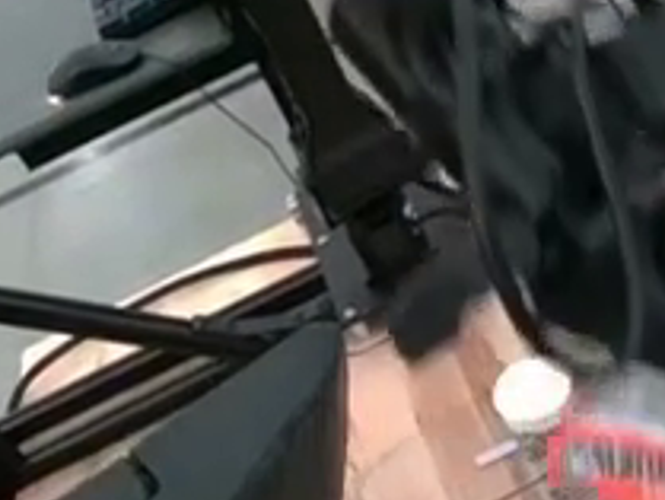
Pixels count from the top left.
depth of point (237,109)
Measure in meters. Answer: About 3.10 m
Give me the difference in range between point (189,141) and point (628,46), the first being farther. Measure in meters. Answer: About 2.75 m
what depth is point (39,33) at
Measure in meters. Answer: About 1.46 m
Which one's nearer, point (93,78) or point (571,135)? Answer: Point (571,135)
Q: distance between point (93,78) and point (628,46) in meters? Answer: About 1.01 m
